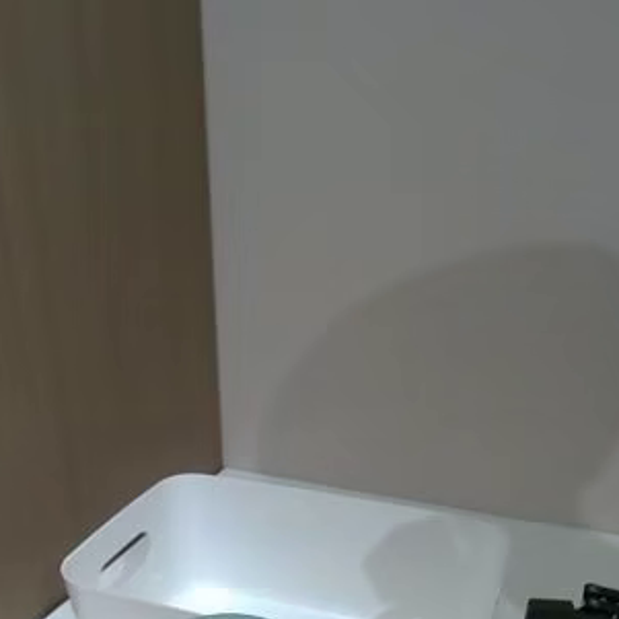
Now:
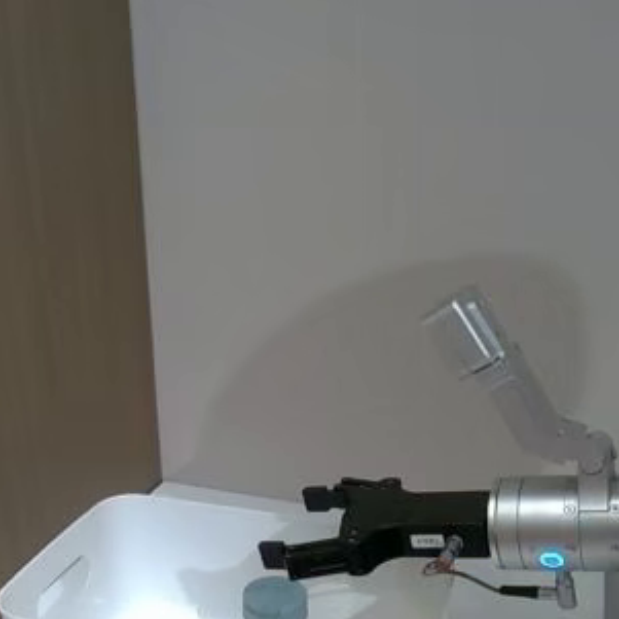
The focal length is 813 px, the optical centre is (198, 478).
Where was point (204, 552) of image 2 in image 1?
[264, 533]
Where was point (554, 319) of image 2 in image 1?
out of view
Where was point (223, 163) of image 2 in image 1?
[290, 154]
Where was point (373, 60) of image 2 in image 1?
[442, 49]
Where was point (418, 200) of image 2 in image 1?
[485, 188]
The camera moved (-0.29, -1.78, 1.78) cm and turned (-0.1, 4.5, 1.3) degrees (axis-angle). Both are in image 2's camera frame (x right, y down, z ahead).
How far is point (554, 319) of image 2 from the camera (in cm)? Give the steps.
In image 1: out of view, so can't triangulate
Depth by eye ≈ 73.0 cm
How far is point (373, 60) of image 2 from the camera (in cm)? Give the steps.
In image 1: (442, 49)
Lens distortion: small
Without the rotation = (442, 49) rotated by (0.1, -4.5, -1.3) degrees = (365, 51)
Parallax in y = 51 - 60 = -9 px, too small to triangulate
Depth by eye ≈ 70.0 cm
